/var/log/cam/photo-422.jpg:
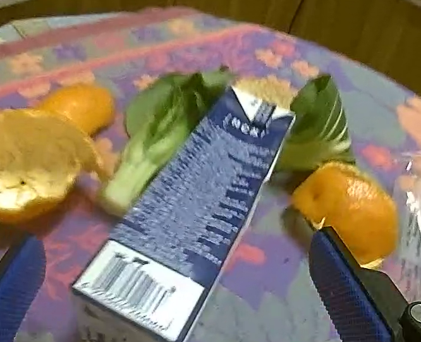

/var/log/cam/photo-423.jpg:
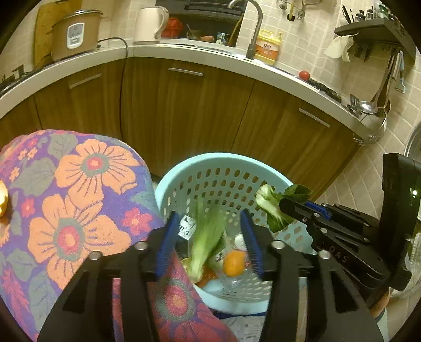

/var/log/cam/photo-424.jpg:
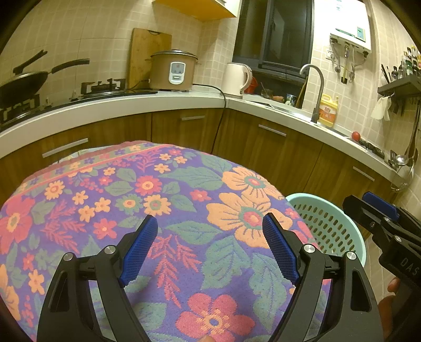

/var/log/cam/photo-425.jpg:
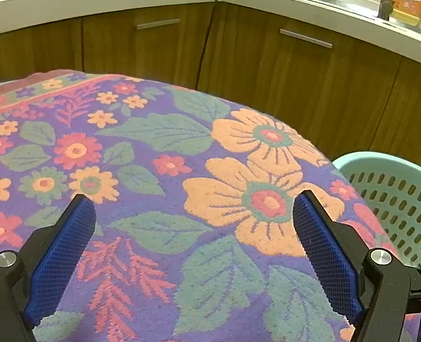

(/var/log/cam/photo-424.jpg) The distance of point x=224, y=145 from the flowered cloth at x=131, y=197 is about 741mm.
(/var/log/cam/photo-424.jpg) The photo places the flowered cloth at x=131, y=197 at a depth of 218mm.
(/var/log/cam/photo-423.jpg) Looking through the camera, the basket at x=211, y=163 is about 297mm away.
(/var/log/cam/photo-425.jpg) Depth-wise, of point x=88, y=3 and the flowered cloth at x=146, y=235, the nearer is the flowered cloth at x=146, y=235.
